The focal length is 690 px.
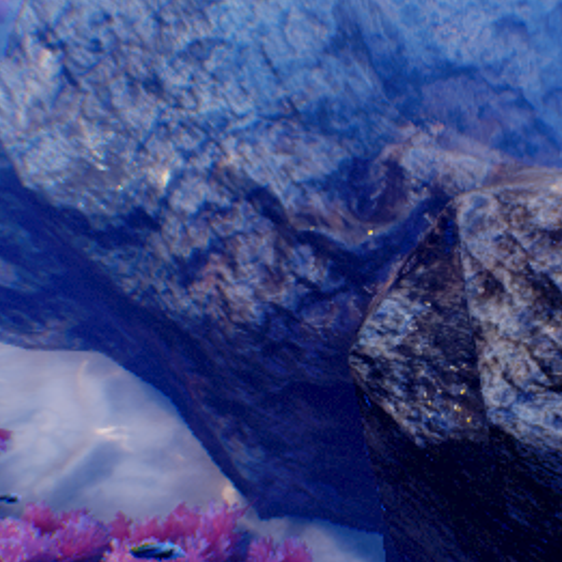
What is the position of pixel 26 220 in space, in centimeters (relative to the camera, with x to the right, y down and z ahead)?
(-211, -49, 672)

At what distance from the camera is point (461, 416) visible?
10.2 ft

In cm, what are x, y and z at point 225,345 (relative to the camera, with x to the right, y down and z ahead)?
(-35, 47, 508)

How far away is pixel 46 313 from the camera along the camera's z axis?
21.9 feet

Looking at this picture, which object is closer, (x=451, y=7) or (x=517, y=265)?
(x=517, y=265)

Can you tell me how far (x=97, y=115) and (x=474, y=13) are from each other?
414 cm

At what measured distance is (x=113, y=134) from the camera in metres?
5.95

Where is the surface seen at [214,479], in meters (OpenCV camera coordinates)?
(-0.49, 1.59, 5.64)

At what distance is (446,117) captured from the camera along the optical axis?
696 cm

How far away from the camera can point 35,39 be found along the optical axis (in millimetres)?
6634

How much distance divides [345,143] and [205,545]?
313 centimetres

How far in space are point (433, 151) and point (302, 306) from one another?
1530 mm

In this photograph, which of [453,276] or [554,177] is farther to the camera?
[554,177]

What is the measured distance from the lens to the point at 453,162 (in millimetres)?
4925

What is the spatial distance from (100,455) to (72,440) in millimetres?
257

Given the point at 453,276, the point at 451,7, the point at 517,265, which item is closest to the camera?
the point at 517,265

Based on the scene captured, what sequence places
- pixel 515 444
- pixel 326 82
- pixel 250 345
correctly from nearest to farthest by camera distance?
pixel 515 444, pixel 250 345, pixel 326 82

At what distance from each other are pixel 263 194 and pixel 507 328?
8.92 ft

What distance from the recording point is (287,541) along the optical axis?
15.7 ft

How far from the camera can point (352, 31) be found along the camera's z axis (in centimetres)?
609

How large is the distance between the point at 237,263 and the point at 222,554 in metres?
1.95

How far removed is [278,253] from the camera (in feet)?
16.1
